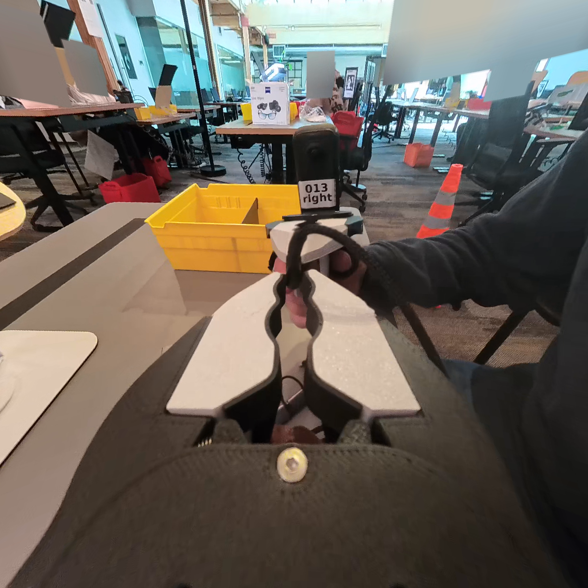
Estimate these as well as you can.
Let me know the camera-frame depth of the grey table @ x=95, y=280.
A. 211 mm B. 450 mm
B
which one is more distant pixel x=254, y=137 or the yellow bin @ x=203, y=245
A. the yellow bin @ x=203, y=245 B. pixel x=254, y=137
B
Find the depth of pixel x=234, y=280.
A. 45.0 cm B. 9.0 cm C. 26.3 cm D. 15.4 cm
A
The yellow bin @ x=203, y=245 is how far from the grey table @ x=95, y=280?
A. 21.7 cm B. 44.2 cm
A
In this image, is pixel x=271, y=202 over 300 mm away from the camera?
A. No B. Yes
B
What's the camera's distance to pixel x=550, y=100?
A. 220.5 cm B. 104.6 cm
A
